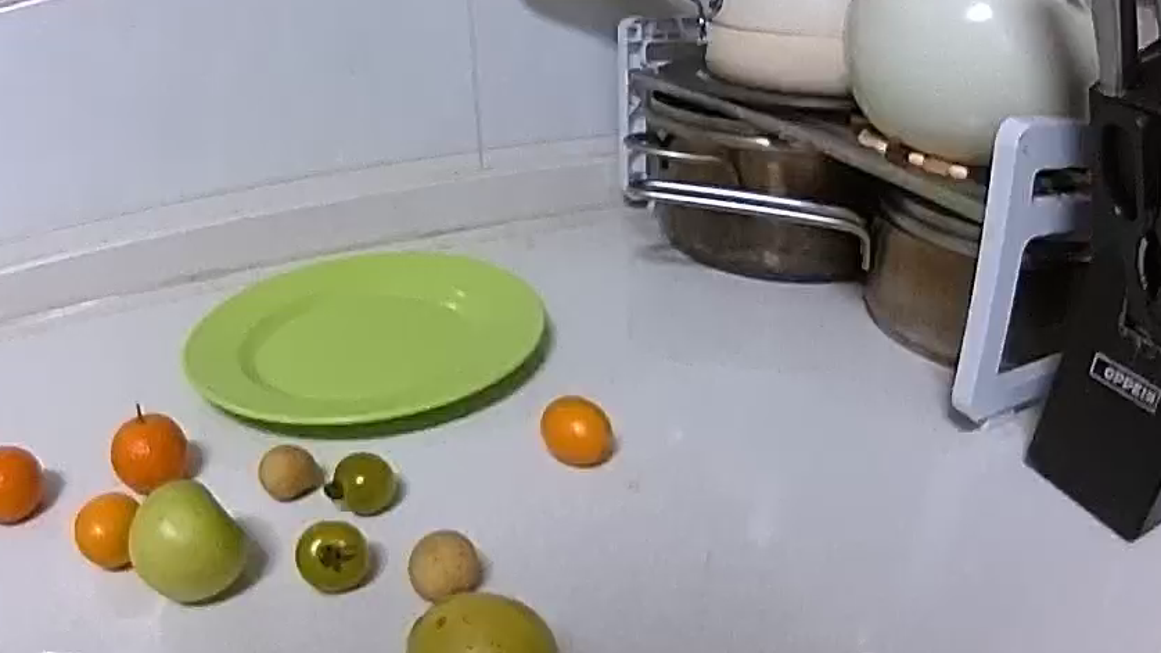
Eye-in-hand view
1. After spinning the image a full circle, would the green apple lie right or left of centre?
left
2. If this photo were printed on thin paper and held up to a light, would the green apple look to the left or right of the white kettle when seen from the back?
right
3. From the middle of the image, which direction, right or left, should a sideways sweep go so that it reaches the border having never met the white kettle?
left
